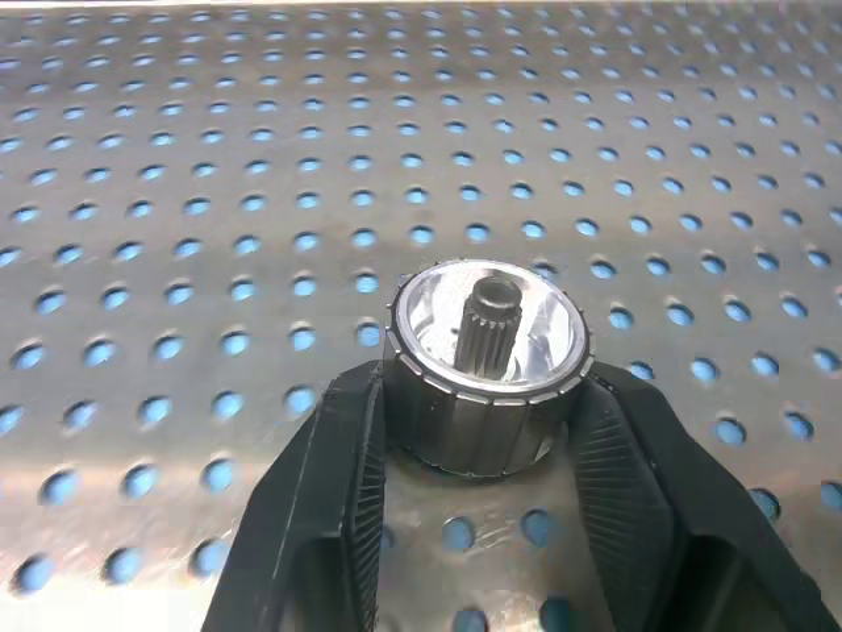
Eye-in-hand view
How wide must the gripper open to fit around the roller? Round it. Answer: About 0.03 meters, judging by the image.
